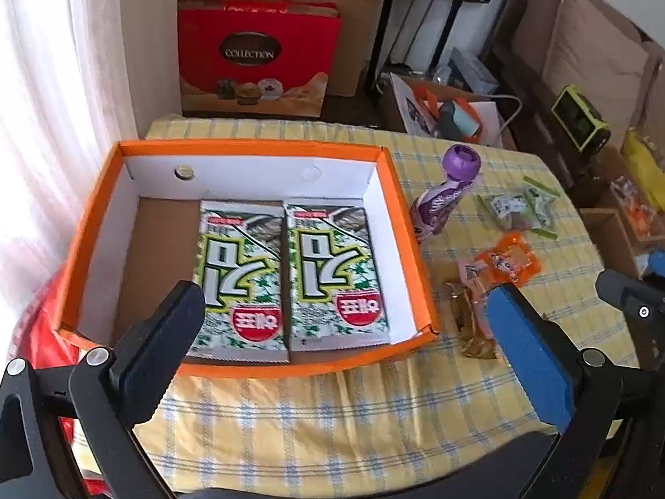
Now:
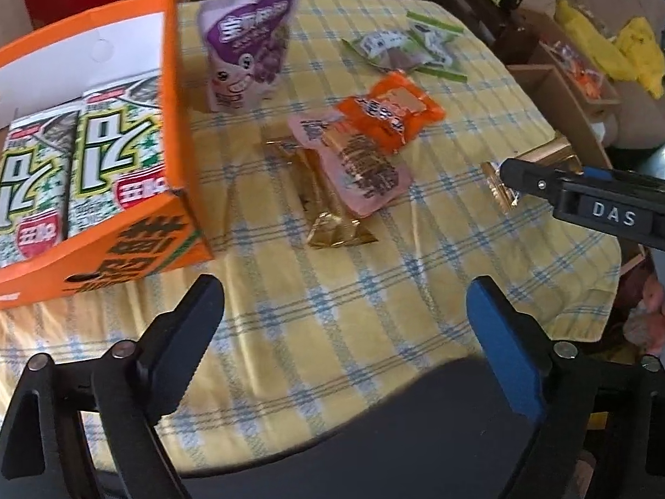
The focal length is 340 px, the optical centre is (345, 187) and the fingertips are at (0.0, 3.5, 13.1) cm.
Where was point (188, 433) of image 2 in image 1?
[377, 469]
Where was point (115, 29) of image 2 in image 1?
[329, 163]
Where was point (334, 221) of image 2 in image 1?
[480, 342]
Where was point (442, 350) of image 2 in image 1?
[524, 426]
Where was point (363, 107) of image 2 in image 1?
[493, 261]
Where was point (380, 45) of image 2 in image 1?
[507, 209]
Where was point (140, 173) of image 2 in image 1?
[355, 293]
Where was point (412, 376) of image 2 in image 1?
[509, 438]
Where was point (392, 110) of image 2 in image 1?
[512, 266]
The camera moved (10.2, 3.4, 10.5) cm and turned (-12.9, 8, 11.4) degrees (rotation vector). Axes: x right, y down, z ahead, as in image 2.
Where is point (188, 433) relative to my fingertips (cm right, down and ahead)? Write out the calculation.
Same point in image 1: (377, 469)
Lens distortion: too large to triangulate
Depth by eye ~ 11.5 cm
Right of the camera ~ -7.3 cm
Down from the camera ~ 11.5 cm
Offset = (right, down, depth) - fingertips = (-7.3, 11.5, 11.5) - (0.0, 3.5, 13.1) = (-7.3, 8.0, -1.6) cm
Between the fingers? no
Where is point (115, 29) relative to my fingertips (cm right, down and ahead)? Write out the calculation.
Same point in image 1: (329, 163)
Lens distortion: too large to triangulate
Depth by eye ~ 18.5 cm
Right of the camera ~ -16.7 cm
Down from the camera ~ -11.5 cm
Offset = (right, down, depth) - fingertips = (-16.7, -11.5, 18.5) - (0.0, 3.5, 13.1) = (-16.7, -15.0, 5.4) cm
Between the fingers? no
